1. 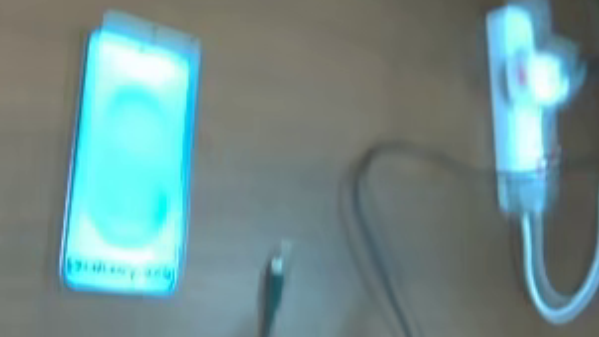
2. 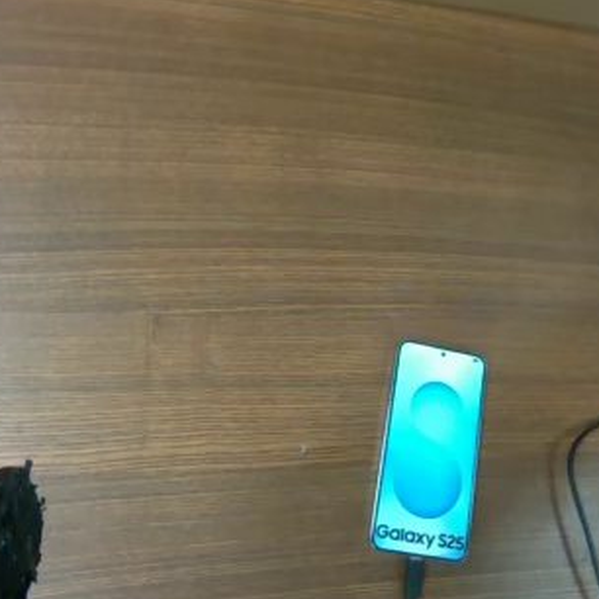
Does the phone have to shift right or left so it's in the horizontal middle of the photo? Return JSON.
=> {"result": "left"}
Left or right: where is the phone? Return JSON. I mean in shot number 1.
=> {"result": "left"}
